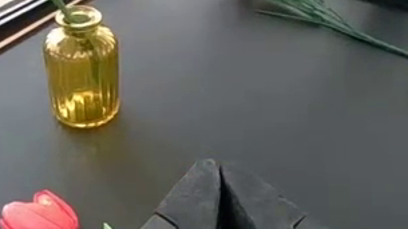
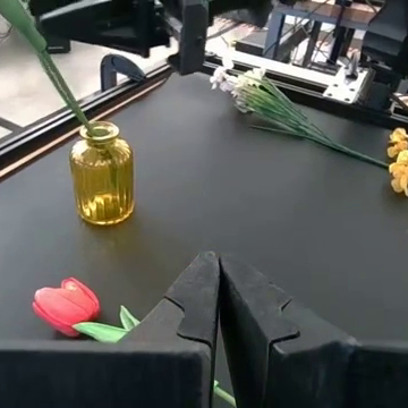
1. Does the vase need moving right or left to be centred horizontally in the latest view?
right
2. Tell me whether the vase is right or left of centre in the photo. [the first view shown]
left
